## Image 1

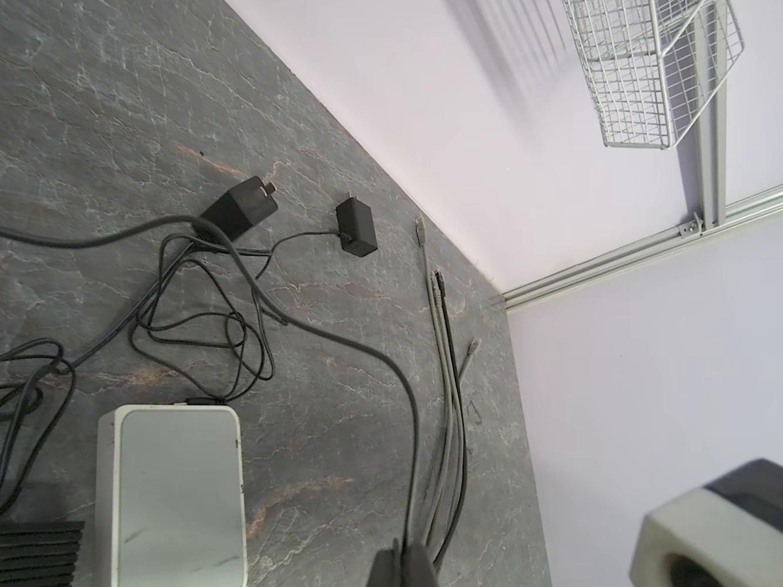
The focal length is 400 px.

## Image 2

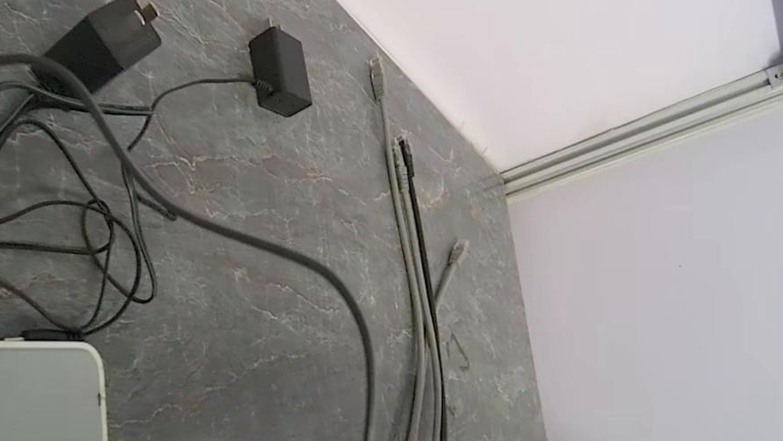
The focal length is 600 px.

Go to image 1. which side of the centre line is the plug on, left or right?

left

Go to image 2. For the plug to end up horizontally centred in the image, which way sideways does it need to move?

right

